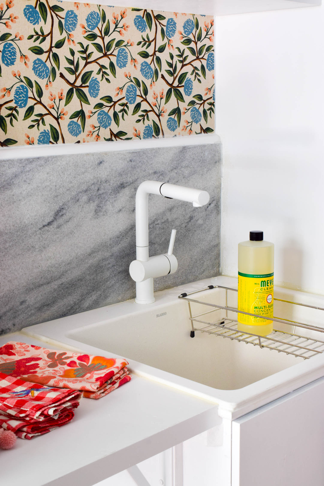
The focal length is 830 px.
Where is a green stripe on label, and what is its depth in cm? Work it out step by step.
Position in the image: (256, 276)
Opposite edges: (238, 274), (273, 275)
Apparent span = √((273 − 238)² + (275 − 274)²) = 35 px
Real span ≈ 8.3 cm
Depth = focal length × real span / apparent span = 830 × 8.3 / 35 = 196.8 cm
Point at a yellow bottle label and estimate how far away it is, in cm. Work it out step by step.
Position in the image: (255, 298)
Opposite edges: (255, 325), (256, 275)
Apparent span = √((256 − 255)² + (325 − 275)²) = 50 px
Real span ≈ 12.0 cm
Depth = focal length × real span / apparent span = 830 × 12.0 / 50 = 199.2 cm
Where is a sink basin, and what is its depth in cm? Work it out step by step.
Position in the image: (181, 348)
Opposite edges: (68, 333), (301, 360)
Apparent span = √((301 − 68)² + (360 − 333)²) = 235 px
Real span ≈ 58.1 cm
Depth = focal length × real span / apparent span = 830 × 58.1 / 235 = 205.2 cm
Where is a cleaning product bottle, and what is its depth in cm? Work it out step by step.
Position in the image: (256, 284)
Opposite edges: (256, 231), (256, 334)
Apparent span = 334 − 231 = 103 px
Real span ≈ 24.8 cm
Depth = focal length × real span / apparent span = 830 × 24.8 / 103 = 199.8 cm
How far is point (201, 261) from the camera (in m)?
2.29
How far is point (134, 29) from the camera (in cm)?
203.0
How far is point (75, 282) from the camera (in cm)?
199.5
